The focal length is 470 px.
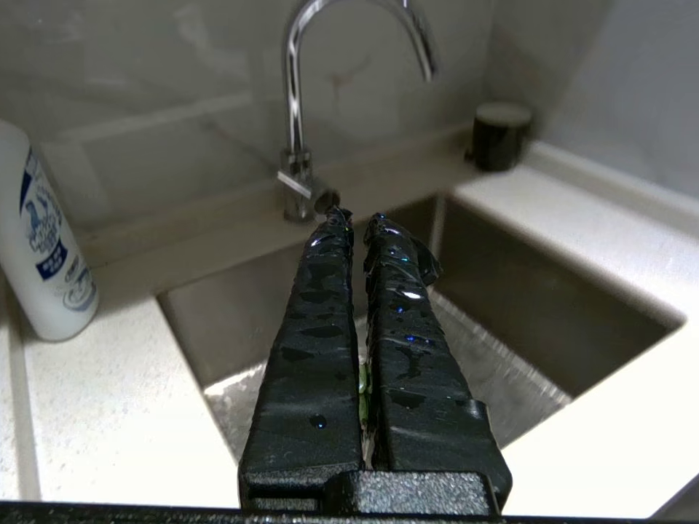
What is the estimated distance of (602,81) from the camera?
0.72 m

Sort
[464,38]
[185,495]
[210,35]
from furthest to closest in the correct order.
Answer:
[464,38], [210,35], [185,495]

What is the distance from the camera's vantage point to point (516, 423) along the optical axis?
2.249ft

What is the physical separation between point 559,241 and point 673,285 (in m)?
0.14

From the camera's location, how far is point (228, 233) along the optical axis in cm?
69.5

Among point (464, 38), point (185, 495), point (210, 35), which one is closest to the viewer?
point (185, 495)

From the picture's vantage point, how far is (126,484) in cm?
39.1

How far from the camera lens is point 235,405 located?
684 millimetres

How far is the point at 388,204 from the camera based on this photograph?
77.3cm

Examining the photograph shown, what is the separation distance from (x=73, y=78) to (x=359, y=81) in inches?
16.05

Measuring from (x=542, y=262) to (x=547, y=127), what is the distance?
258 mm

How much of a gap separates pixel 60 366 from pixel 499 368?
615mm

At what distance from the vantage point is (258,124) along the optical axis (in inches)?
27.13

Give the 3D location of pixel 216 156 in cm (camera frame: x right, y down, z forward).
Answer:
(-19.3, -15.3, 67.7)

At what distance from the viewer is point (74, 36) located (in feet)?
1.74

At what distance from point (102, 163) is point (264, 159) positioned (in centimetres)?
23.1

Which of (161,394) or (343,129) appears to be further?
(343,129)

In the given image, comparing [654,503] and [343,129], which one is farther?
[343,129]

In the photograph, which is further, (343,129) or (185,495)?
(343,129)

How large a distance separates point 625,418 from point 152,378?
46.2 cm

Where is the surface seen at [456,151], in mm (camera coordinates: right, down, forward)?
(194, -202, 890)

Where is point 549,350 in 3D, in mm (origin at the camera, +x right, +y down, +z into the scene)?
(291, 130, 717)

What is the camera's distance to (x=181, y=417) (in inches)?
17.73
